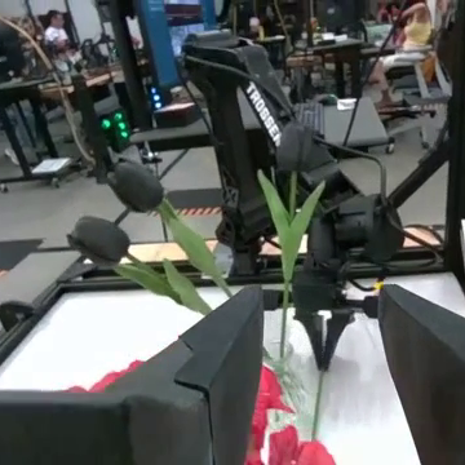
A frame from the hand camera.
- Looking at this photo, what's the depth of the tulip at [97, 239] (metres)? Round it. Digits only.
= 0.32
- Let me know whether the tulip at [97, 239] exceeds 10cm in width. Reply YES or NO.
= NO
